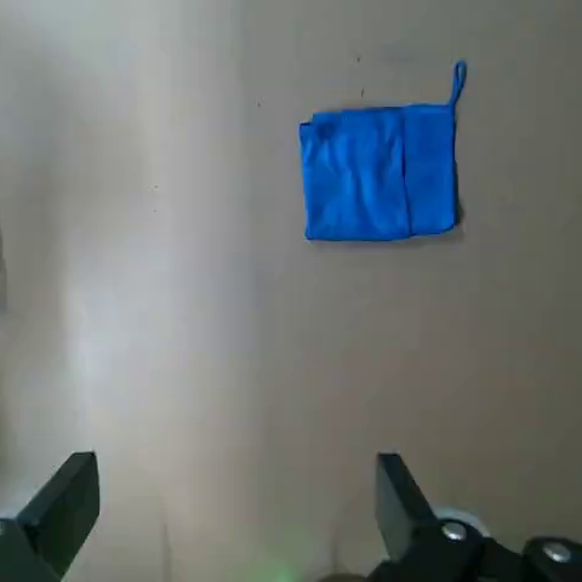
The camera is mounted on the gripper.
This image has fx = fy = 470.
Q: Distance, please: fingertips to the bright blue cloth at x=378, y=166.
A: About 44.5cm.
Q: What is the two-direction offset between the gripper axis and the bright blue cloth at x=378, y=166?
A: Right 13.5cm and up 15.3cm.
